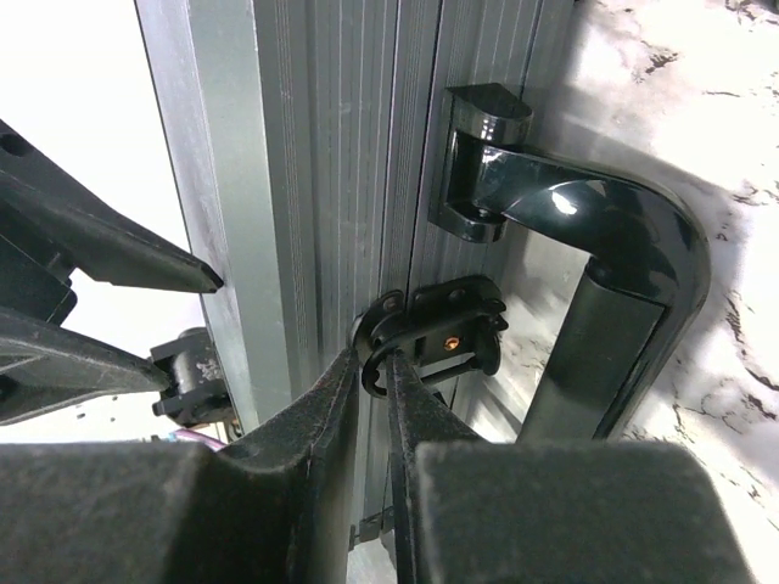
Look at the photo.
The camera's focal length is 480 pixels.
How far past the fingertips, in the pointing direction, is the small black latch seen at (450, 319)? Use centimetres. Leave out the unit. 1
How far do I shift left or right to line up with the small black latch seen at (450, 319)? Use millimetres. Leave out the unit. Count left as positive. -25
